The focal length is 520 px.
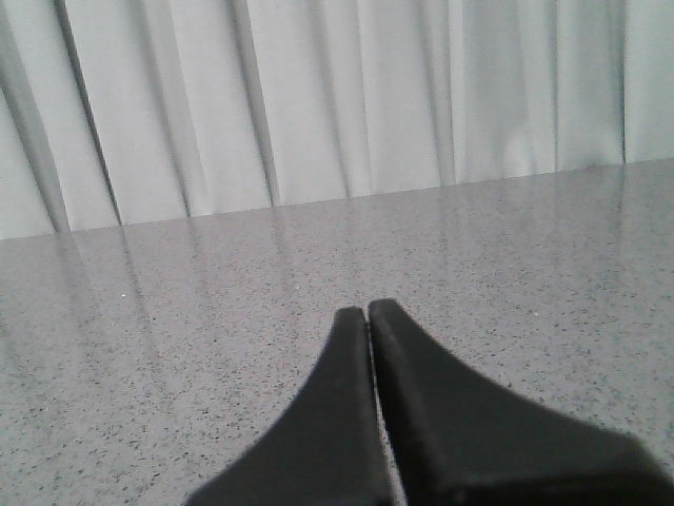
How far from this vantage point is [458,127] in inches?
28.75

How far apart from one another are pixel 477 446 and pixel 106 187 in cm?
80.9

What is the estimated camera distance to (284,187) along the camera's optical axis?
0.771 meters

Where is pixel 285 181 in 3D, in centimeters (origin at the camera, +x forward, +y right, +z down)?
(76.9, -5.8, -7.2)

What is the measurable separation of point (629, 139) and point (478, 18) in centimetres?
26.9

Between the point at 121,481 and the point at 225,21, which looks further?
the point at 225,21

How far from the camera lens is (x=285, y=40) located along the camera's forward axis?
71.2cm

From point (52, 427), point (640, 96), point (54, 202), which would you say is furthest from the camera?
point (54, 202)

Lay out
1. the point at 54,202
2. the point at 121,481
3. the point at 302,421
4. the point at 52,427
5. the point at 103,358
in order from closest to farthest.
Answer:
the point at 302,421 < the point at 121,481 < the point at 52,427 < the point at 103,358 < the point at 54,202

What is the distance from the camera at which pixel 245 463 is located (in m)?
0.058

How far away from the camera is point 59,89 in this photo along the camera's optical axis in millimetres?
744

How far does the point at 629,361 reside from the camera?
0.340 meters

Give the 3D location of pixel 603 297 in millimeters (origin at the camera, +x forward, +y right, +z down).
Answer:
(422, 225, 54)

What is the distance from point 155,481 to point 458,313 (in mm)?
251

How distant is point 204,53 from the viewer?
28.32 inches

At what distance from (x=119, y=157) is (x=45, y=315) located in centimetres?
33.0

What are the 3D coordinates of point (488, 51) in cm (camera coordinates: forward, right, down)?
(70.4, 21.9, -24.2)

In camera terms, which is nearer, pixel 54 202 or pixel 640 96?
pixel 640 96

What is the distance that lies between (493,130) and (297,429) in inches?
28.74

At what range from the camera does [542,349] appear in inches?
14.21

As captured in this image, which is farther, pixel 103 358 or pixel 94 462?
pixel 103 358

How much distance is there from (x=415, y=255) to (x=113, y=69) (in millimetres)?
502

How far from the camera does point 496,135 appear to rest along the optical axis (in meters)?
0.738
